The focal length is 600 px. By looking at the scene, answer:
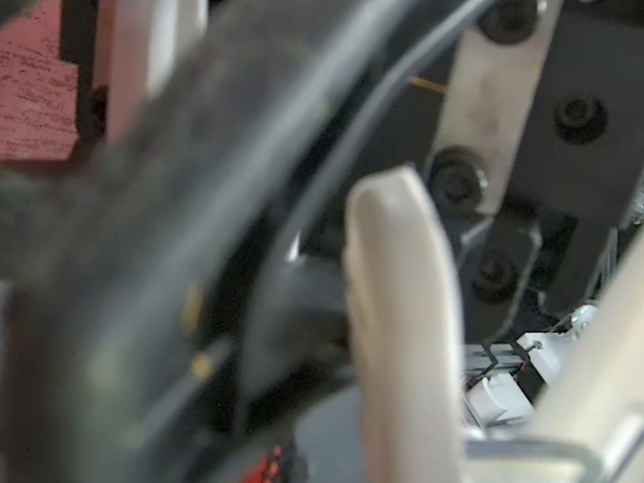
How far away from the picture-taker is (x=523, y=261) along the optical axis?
9.4cm

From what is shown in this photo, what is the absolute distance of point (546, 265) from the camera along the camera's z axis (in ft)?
0.330

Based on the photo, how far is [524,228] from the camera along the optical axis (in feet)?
0.306

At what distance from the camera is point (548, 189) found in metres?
0.095

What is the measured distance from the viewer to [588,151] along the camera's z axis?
0.303ft

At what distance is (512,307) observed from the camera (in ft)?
0.317

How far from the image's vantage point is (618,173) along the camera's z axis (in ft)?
0.304
